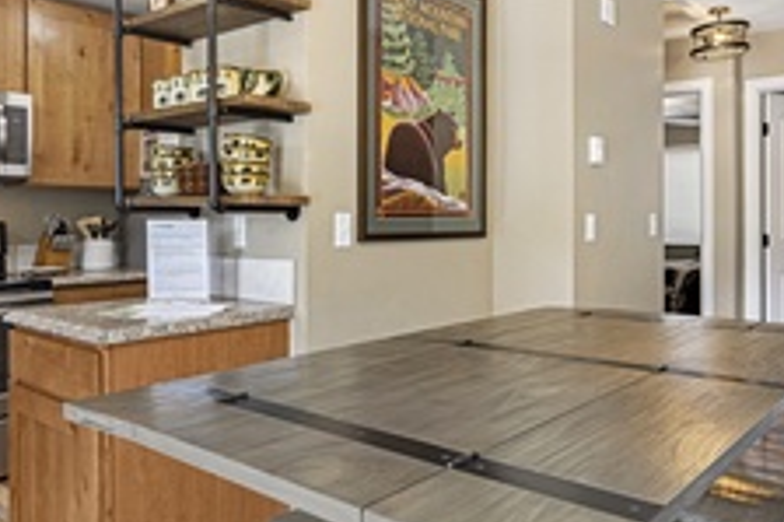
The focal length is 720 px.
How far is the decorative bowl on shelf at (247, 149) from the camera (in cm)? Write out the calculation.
Endpoints: (220, 147), (274, 148)
True size ≈ 17.0 cm
Size in pixels = √((274 − 220)² + (148 − 147)²) = 54 px
Depth = focal length × true size ÷ size in pixels = 720 × 17.0 ÷ 54 = 226.7 cm
